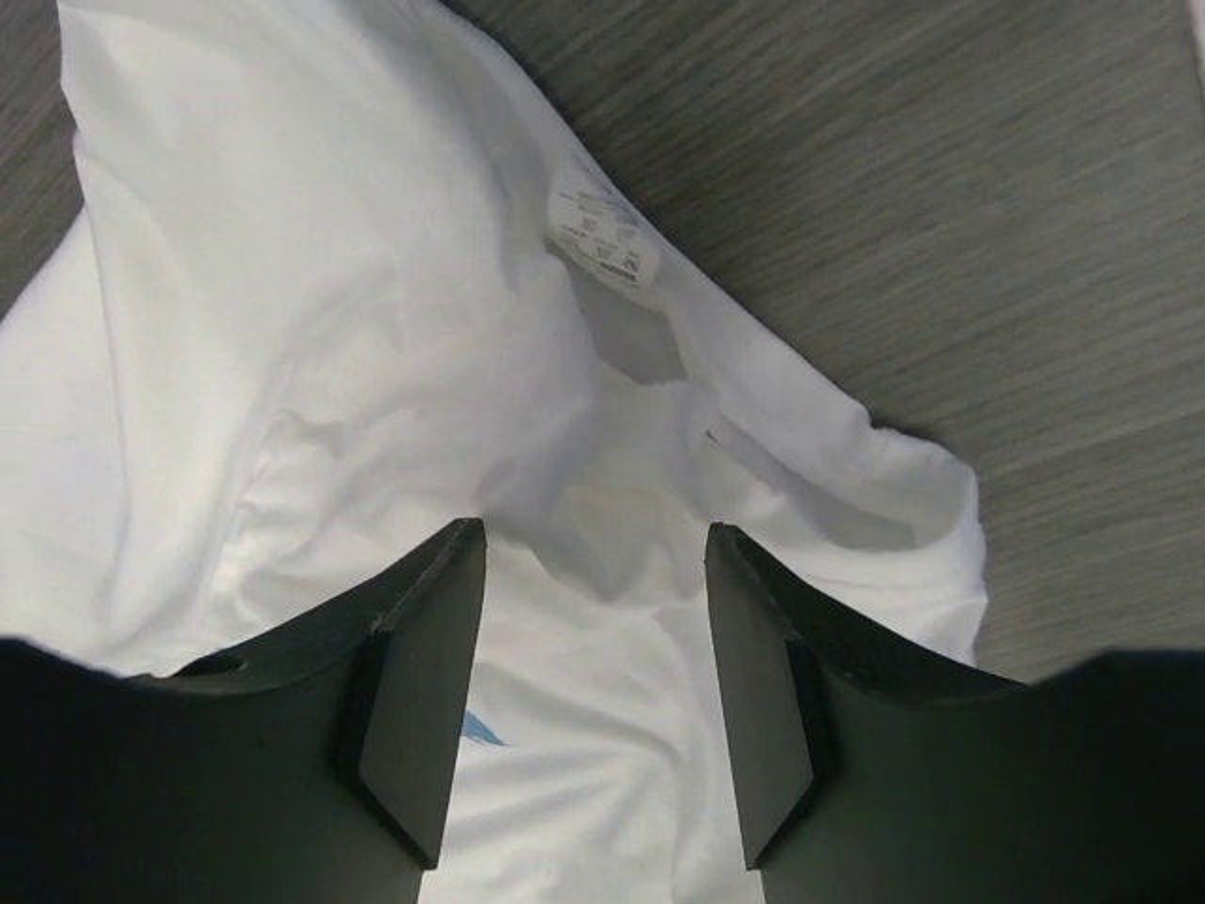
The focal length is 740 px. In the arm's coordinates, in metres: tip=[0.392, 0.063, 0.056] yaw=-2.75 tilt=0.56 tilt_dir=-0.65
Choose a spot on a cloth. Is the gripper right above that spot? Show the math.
Cloth: pixel (349, 309)
Where the gripper would land: (639, 468)
Offset right in the picture ~ -0.071 m
Offset up in the picture ~ 0.037 m
Picture right, in the arm's axes = (cos(yaw), sin(yaw)) = (cos(-2.75), sin(-2.75)) = (-0.924, -0.382)
Picture up, in the arm's axes = (-sin(yaw), cos(yaw)) = (0.382, -0.924)
Move = offset right * picture right + offset up * picture up = -0.071 * (-0.924, -0.382) + 0.037 * (0.382, -0.924) = (0.080, -0.007) m
New position = tip + move = (0.392, 0.063) + (0.080, -0.007) = (0.472, 0.056) m
Length of the move = sqrt(0.080**2 + (-0.007)**2) = 0.080 m
Lined up (within 0.02 m)? 0.080 >= 0.02, so no
